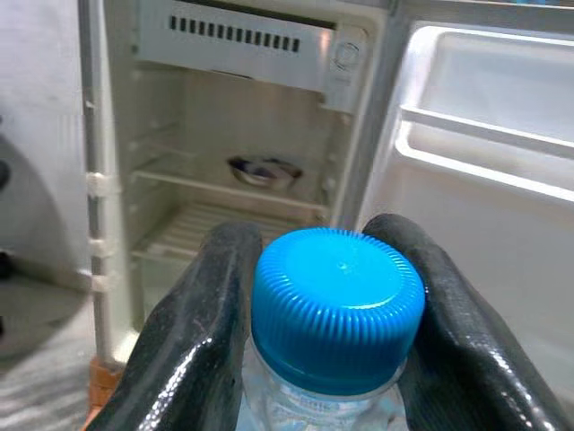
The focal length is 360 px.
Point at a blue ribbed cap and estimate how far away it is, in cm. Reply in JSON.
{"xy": [339, 310], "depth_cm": 6.0}
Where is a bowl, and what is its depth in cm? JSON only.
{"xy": [264, 170], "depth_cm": 77.5}
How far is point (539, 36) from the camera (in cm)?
39.3
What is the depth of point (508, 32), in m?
0.41
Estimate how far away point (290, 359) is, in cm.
6.3
